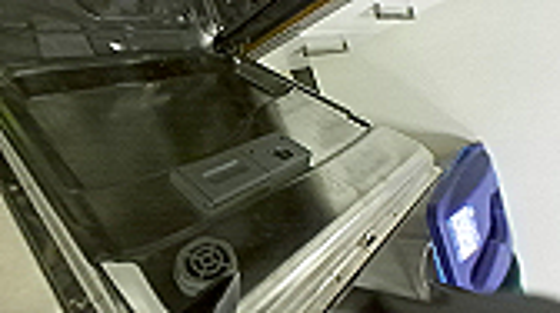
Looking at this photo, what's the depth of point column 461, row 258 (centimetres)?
64.1 centimetres

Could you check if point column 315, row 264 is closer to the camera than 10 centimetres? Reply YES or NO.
NO

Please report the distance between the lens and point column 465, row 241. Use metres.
0.653 metres

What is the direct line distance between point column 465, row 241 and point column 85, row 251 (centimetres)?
69.7 centimetres

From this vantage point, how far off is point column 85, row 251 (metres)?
0.272 metres

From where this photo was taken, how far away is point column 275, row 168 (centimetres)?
41.2 centimetres

